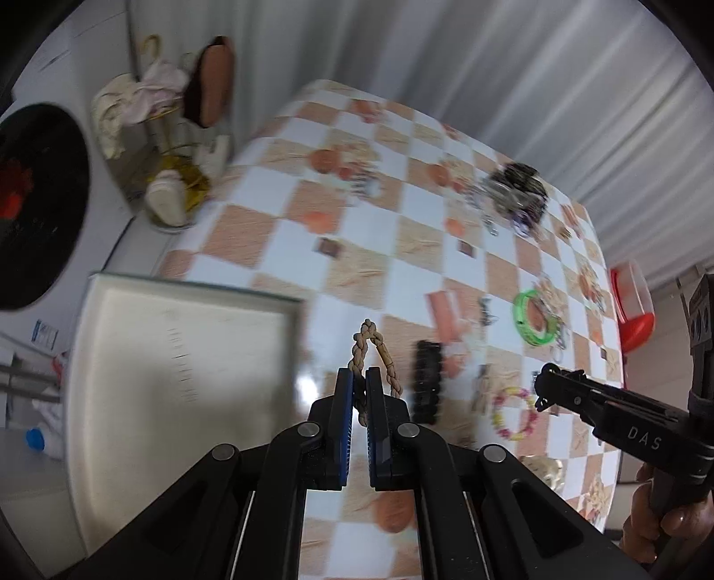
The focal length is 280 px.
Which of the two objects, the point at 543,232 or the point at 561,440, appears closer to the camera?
the point at 561,440

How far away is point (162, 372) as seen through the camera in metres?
0.185

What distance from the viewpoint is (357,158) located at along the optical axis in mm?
345

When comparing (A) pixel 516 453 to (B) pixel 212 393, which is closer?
(B) pixel 212 393

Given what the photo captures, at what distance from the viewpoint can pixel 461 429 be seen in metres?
0.248

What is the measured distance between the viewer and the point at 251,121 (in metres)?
0.654

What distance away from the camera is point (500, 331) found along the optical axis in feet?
1.004

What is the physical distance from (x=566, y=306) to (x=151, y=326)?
0.567 metres

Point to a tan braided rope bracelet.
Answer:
(373, 352)

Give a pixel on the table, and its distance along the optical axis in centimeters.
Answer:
[276,187], 28.8 centimeters

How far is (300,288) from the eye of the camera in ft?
0.835

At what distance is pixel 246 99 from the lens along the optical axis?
587mm

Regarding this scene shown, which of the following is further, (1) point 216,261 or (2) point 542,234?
(2) point 542,234

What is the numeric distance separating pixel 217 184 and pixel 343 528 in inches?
15.29

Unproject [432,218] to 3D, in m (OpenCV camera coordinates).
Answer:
(0.096, -0.113, 0.341)

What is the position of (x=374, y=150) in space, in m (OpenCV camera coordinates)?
(0.021, -0.230, 0.363)

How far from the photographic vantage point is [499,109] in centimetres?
51.8

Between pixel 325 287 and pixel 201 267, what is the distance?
125 millimetres

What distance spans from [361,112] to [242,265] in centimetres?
35.7

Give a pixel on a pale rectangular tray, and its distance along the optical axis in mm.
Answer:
[178,379], 187 mm
